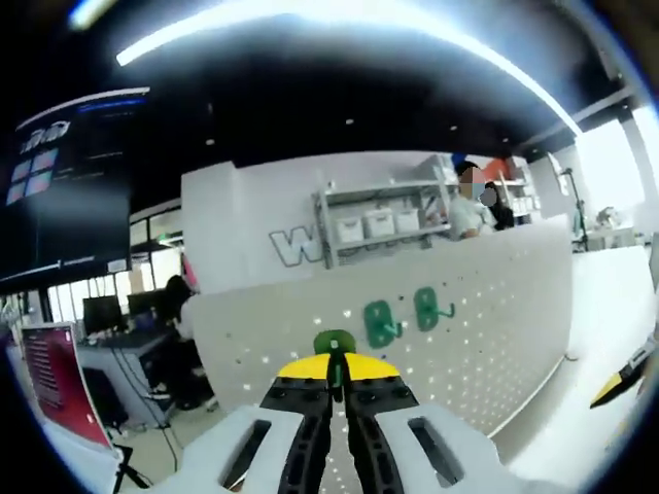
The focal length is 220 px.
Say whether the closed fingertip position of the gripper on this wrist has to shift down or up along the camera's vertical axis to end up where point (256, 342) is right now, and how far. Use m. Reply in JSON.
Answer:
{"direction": "down", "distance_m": 0.025}

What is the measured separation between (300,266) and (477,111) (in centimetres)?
318.9

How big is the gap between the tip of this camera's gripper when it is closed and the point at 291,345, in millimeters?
61

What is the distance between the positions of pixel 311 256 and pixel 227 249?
1012mm

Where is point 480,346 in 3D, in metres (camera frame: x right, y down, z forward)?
(0.178, 0.115, 0.204)

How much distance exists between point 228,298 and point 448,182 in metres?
2.88

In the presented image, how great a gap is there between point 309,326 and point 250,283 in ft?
8.09

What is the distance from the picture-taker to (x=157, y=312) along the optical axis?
2.14 m

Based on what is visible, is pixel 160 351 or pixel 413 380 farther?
pixel 160 351

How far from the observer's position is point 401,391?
0.07 metres

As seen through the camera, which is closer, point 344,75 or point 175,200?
point 344,75

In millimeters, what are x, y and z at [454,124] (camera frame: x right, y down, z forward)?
(1673, -1776, 2316)

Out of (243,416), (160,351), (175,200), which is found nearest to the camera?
(243,416)

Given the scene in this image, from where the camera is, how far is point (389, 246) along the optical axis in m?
2.56

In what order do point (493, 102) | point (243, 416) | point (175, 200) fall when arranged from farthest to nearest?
point (175, 200)
point (493, 102)
point (243, 416)

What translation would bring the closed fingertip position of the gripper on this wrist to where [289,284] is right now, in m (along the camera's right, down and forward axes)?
(-0.033, -0.024, 0.047)

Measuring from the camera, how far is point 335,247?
2.09m

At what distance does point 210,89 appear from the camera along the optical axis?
132.8 centimetres

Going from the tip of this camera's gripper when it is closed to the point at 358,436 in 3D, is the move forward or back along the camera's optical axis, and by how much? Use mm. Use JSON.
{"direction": "back", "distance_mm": 75}

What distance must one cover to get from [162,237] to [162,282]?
2.358ft

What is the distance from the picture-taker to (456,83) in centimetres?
163.0

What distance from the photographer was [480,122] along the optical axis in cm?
226.2

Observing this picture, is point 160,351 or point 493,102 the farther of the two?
point 493,102

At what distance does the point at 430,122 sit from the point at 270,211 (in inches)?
94.24

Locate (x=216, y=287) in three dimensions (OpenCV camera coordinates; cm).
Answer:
(-135.6, 41.3, 225.6)

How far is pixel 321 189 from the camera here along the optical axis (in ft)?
6.88

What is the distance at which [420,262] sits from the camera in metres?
0.19
